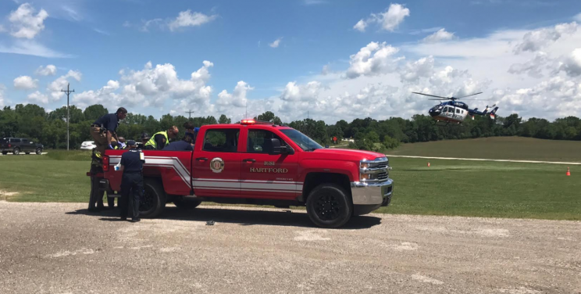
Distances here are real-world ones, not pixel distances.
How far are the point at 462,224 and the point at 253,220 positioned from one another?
420 centimetres

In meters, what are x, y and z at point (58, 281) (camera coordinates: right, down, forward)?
(-2.71, 1.57, 5.43)

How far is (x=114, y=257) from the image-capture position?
6422 mm

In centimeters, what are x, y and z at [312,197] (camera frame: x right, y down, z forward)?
(42, 95, 877)

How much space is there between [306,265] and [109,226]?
4.42 meters

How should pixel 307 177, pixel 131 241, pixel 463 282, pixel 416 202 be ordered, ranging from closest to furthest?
1. pixel 463 282
2. pixel 131 241
3. pixel 307 177
4. pixel 416 202

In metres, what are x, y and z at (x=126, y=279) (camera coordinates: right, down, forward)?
(-1.93, 1.56, 5.47)

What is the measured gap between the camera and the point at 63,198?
13336 mm

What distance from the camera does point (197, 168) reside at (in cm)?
932

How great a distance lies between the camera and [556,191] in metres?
19.5

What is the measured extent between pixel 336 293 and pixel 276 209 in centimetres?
652

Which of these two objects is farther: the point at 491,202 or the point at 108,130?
the point at 491,202

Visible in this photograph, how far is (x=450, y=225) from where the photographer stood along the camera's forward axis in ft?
29.7

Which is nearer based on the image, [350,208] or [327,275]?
[327,275]

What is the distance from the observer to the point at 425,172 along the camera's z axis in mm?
35781

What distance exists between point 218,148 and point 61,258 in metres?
3.74

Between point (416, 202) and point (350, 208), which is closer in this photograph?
point (350, 208)

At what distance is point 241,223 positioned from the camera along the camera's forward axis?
926 centimetres

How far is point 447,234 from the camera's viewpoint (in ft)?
26.6

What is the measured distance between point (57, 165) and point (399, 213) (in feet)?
93.2

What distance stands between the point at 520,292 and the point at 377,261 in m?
1.79

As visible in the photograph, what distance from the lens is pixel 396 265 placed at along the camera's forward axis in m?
6.11

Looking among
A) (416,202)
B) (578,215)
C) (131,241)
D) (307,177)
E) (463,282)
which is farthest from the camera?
(416,202)
